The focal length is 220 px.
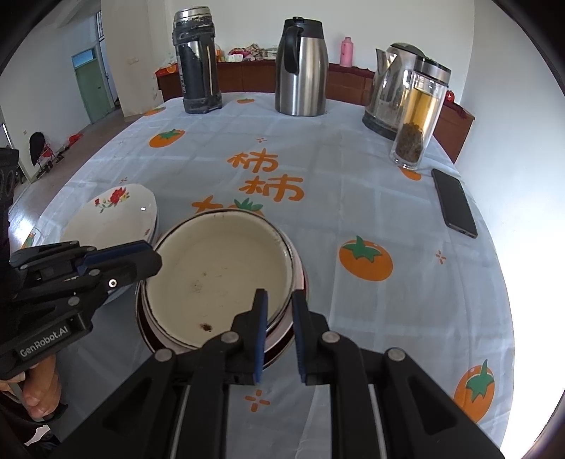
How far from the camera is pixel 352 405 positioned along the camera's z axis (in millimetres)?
46

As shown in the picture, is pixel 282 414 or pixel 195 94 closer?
pixel 282 414

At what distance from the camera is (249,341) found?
0.079m

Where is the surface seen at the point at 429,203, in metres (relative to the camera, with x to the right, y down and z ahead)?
(0.247, -0.062, 0.282)

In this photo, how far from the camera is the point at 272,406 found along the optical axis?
13.8 cm

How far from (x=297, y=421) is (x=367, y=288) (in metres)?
0.143

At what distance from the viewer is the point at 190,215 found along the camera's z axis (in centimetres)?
26.1

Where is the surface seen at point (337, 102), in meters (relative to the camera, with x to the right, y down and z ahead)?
(0.191, -0.432, 0.553)

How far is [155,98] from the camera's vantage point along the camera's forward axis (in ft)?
6.907

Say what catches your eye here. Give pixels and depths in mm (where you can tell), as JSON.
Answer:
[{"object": "electric kettle", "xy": [390, 88], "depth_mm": 346}, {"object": "worktop", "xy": [352, 212], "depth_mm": 264}, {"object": "round cream enamel bowl", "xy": [217, 274], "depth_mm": 154}, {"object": "tea bottle", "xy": [416, 117], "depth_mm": 266}, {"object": "dark-red bowl", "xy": [287, 344]}, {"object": "wooden sideboard", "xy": [247, 76], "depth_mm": 1709}]

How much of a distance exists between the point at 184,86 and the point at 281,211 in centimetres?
49.8

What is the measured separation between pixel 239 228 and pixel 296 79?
1.413 ft

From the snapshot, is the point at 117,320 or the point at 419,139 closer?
the point at 117,320

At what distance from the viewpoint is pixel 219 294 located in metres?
0.147

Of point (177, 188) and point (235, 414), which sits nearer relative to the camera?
point (235, 414)

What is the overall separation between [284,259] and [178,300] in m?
0.082

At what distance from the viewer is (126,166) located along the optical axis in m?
0.350

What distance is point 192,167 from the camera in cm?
32.7
